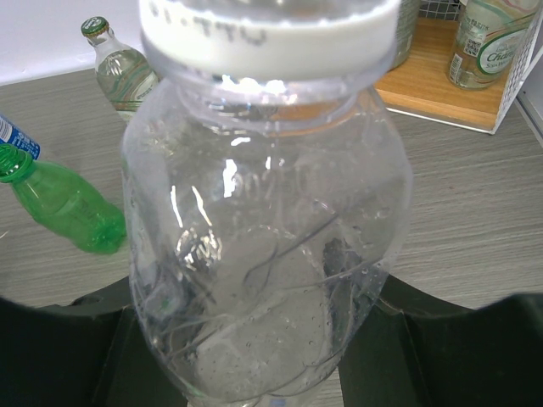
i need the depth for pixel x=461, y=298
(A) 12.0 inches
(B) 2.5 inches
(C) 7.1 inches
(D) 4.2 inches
A

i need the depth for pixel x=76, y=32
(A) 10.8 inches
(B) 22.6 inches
B

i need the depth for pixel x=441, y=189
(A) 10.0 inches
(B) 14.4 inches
B

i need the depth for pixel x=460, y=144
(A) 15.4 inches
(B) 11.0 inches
A

